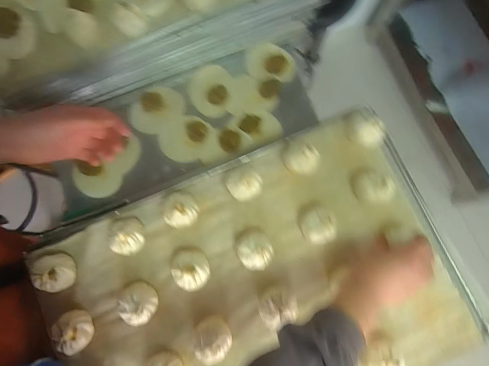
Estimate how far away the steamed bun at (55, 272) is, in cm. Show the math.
Endpoints: (29, 272), (76, 272)
True span ≈ 6.5 cm
Apparent span = 76 − 29 = 47 px
Focal length ≈ 320 px
Distance from the camera = focal length × true span / apparent span = 320 × 6.5 / 47 = 44.3 cm
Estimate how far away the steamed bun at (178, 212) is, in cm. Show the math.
Endpoints: (162, 210), (199, 210)
True span ≈ 5.4 cm
Apparent span = 199 − 162 = 37 px
Distance from the camera = focal length × true span / apparent span = 320 × 5.4 / 37 = 46.7 cm
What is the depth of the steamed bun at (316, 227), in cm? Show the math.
Endpoints: (318, 205), (318, 244)
True span ≈ 5.8 cm
Apparent span = 244 − 205 = 39 px
Distance from the camera = focal length × true span / apparent span = 320 × 5.8 / 39 = 47.6 cm
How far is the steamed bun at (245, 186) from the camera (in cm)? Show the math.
Endpoints: (223, 182), (262, 182)
True span ≈ 5.8 cm
Apparent span = 262 − 223 = 39 px
Distance from the camera = focal length × true span / apparent span = 320 × 5.8 / 39 = 47.6 cm
